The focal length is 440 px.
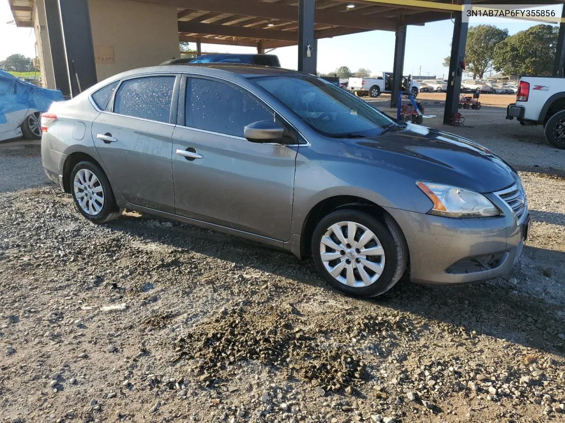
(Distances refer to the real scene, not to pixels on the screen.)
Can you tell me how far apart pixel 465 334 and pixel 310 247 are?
130 centimetres

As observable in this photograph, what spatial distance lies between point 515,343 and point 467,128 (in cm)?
1263

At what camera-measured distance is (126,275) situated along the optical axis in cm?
373

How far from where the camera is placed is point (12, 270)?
3.79 m

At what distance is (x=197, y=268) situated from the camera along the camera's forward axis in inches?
153

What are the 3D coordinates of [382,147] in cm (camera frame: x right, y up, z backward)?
(75, 48, -334)

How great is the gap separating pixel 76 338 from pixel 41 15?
55.2 feet

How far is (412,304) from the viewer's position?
3340mm

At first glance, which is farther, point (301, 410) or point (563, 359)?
point (563, 359)

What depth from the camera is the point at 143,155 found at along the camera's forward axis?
4.13 m

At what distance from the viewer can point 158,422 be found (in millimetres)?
2170

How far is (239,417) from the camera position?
7.23 ft

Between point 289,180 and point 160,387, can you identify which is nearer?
point 160,387

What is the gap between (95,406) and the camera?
2.27 m

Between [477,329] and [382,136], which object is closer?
[477,329]

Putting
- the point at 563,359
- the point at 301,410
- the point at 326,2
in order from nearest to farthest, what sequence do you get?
the point at 301,410
the point at 563,359
the point at 326,2

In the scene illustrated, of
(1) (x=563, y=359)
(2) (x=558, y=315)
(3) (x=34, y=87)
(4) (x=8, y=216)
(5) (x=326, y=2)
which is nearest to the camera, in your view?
(1) (x=563, y=359)

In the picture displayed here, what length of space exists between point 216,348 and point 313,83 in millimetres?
2669

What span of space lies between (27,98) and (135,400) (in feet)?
32.3

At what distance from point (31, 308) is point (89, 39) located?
795 centimetres

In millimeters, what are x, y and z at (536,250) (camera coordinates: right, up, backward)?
(2471, -384, -4301)

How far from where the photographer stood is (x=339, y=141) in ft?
11.0

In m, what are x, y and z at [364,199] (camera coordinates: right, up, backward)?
(0.60, 0.09, -3.21)
